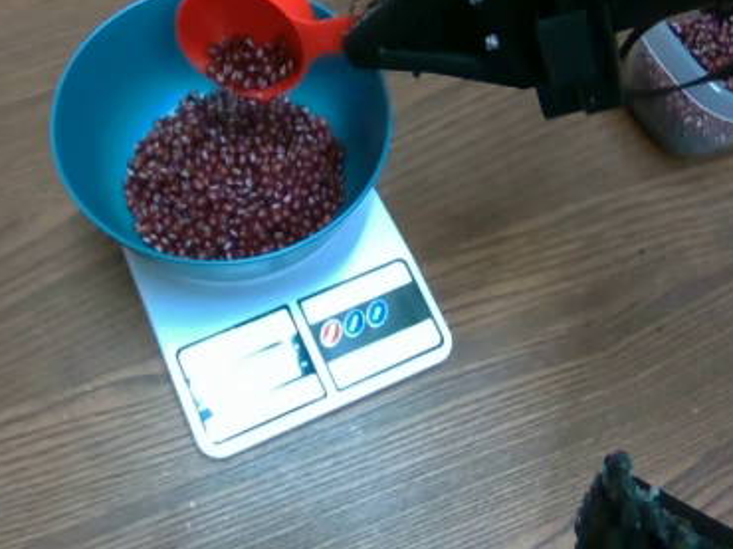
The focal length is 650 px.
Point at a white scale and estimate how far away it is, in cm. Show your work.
Position in the image: (288, 341)
Edges: (164, 359), (413, 260)
Size in pixels = sqrt((413 - 164)^2 + (359 - 260)^2) = 268 px
Actual size ≈ 15.1 cm
Depth = focal length * actual size / size in pixels = 650 * 15.1 / 268 = 36.6 cm
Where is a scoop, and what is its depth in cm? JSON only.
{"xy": [248, 2], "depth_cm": 27.8}
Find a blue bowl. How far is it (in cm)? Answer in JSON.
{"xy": [129, 80], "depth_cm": 36.1}
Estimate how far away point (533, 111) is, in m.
0.441
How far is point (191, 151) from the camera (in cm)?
36.6
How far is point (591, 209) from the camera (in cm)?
41.2
